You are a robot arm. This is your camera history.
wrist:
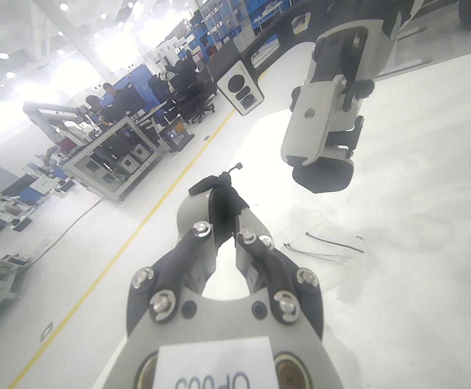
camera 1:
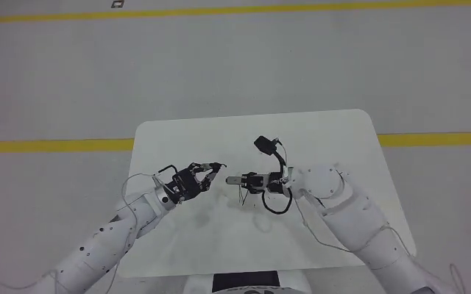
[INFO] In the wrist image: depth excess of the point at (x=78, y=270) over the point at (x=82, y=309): 0.5 meters.
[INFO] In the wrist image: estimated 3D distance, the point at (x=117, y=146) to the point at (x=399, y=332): 3.5 meters.
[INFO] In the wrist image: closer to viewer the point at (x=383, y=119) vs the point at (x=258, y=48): The point at (x=258, y=48).
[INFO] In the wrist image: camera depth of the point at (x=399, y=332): 0.2 meters.
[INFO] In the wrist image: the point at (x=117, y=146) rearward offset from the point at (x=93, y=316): 1.4 meters.
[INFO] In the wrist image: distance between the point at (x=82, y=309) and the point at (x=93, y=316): 0.3 meters.
